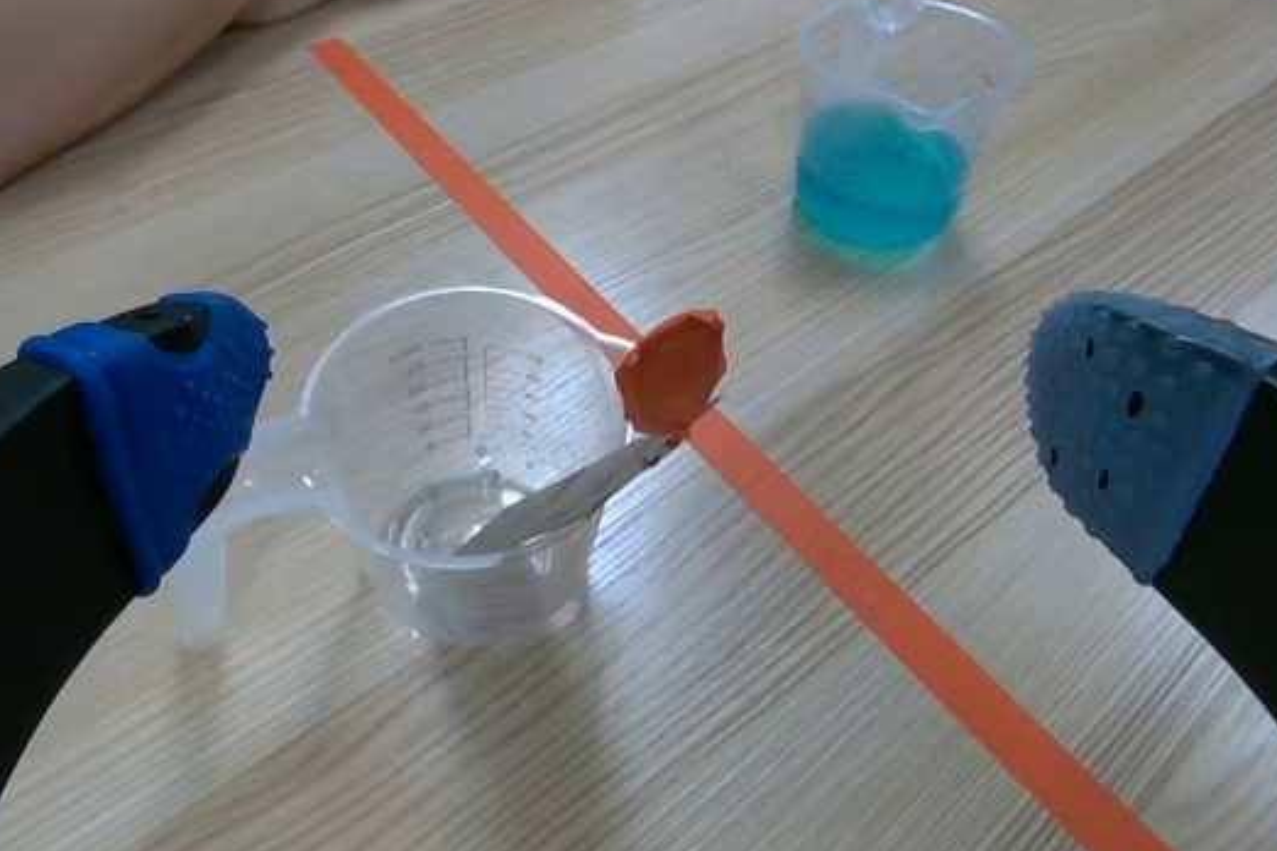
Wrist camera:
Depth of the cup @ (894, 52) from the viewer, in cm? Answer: 44.9 cm
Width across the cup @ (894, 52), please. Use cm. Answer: 8.5 cm
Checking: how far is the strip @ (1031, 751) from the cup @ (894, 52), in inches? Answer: 11.7 in
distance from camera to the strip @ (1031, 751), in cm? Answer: 29.5 cm
